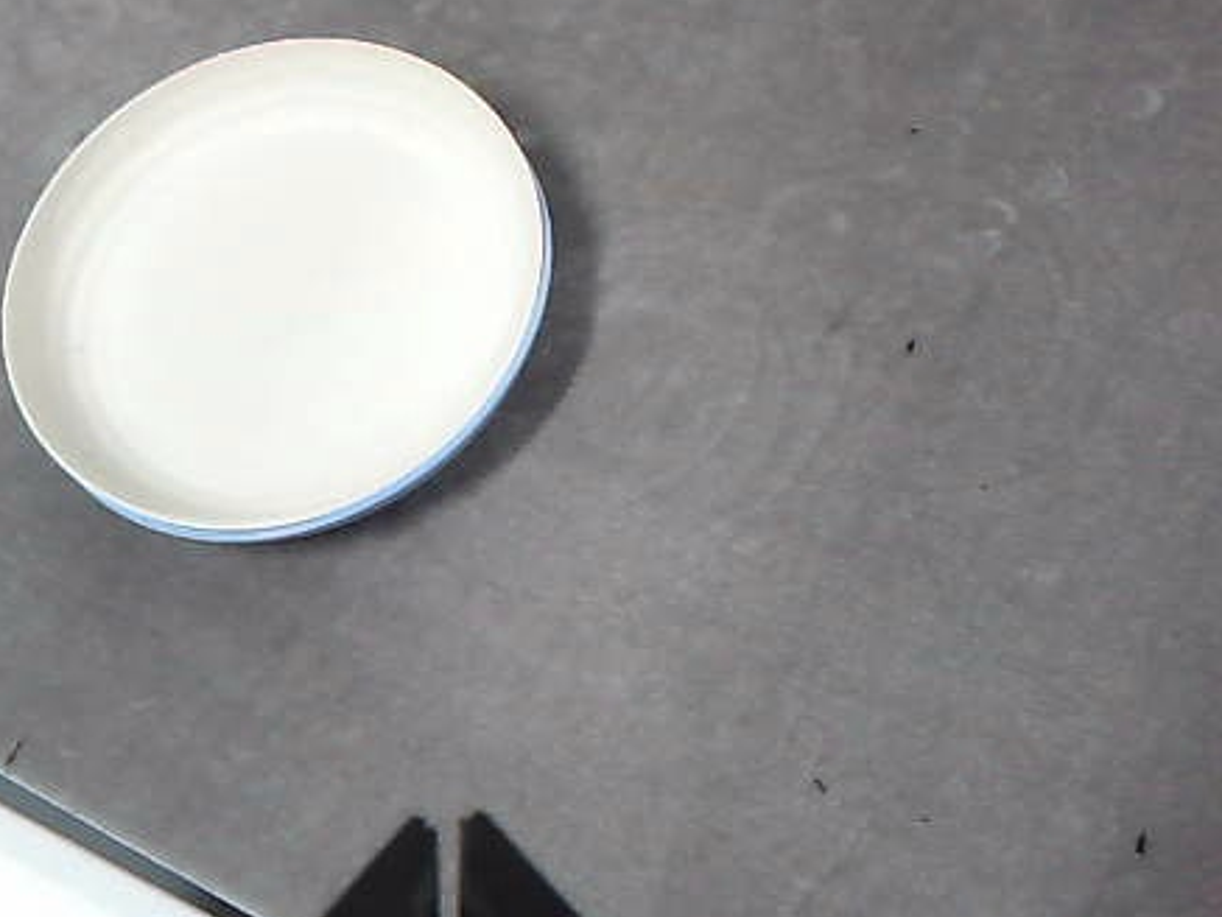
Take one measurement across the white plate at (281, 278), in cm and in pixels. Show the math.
True span ≈ 19.9 cm
Opposite edges: (83, 482), (473, 92)
Apparent span = sqrt((473 - 83)^2 + (482 - 92)^2) = 552 px
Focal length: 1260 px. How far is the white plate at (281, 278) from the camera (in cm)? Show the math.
Depth = focal length * true span / apparent span = 1260 * 19.9 / 552 = 45.4 cm
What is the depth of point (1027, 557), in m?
0.371
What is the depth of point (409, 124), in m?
0.479
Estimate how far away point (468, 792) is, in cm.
38.8
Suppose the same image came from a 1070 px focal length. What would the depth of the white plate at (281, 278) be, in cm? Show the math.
Depth = focal length * true span / apparent span = 1070 * 19.9 / 552 = 38.6 cm
